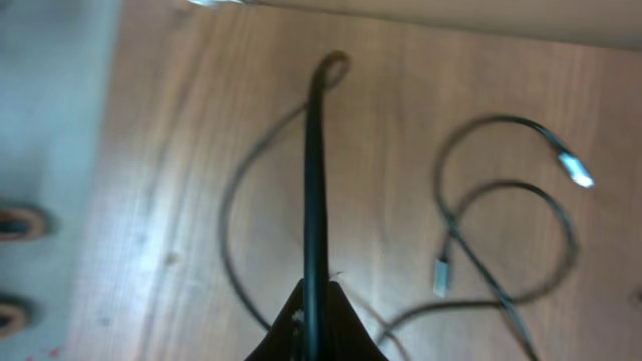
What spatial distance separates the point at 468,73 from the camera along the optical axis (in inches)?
11.18

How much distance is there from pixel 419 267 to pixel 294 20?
24.2 centimetres

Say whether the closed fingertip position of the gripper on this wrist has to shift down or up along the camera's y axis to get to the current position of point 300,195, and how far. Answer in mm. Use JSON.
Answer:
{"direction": "up", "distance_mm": 22}

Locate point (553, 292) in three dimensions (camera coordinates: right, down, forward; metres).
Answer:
(0.196, 0.094, 0.273)

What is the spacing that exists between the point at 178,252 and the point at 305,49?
210 millimetres

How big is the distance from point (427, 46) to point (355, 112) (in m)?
0.087

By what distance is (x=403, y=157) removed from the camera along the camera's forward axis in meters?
0.282

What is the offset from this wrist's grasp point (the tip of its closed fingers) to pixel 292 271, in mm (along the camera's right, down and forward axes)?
(-24, 43, 184)

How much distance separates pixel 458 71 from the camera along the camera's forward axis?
28.4 centimetres

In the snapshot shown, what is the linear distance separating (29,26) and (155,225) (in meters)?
0.217

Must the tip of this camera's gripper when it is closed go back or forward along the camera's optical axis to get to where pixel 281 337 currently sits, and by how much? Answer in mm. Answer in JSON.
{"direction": "back", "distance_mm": 34}

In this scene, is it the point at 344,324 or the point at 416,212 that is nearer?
the point at 344,324

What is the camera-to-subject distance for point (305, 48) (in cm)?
28.8

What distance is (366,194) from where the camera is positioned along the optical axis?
281 mm

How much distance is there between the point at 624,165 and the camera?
27.7cm

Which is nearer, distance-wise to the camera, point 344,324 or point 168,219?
point 344,324

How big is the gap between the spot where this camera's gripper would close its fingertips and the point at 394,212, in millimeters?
195

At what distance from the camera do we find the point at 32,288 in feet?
0.936

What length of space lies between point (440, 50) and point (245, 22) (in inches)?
6.92

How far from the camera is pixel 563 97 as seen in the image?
28.1cm

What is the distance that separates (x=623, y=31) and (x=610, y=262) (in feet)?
0.628

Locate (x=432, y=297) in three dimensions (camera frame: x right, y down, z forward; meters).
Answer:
(0.094, 0.098, 0.275)

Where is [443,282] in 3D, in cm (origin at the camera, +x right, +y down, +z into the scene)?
(10.4, 8.6, 27.6)

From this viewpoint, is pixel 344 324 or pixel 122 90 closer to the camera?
pixel 344 324

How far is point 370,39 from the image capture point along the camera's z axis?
287 mm
